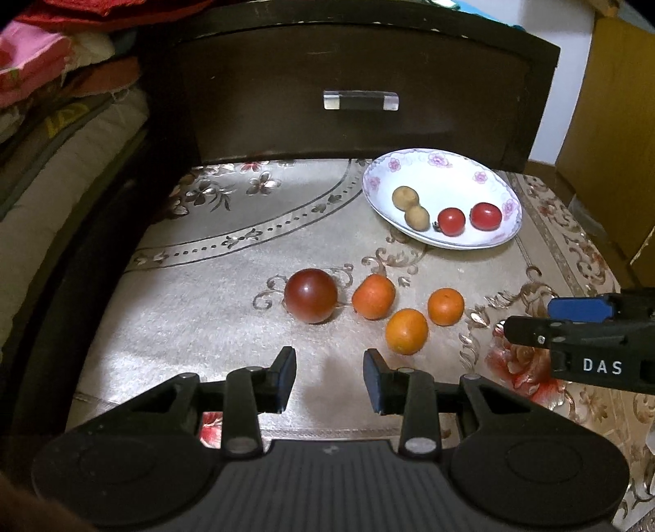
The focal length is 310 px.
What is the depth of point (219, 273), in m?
0.270
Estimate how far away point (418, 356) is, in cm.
21.9
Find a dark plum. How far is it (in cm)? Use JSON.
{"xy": [311, 296], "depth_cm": 21.7}
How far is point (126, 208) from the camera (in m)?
0.287
